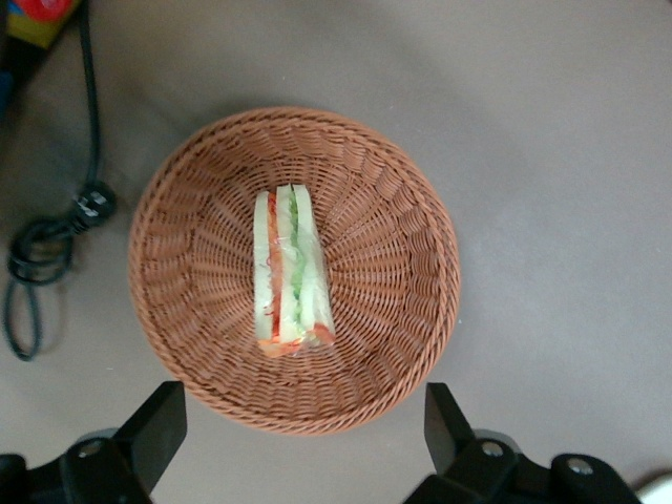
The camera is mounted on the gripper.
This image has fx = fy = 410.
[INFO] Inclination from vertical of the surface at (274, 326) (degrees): 49 deg
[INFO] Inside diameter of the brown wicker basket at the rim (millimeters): 273mm
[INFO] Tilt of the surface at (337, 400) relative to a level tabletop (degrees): 59 deg
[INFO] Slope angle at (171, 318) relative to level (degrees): 57 deg
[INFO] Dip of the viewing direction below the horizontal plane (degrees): 78 deg
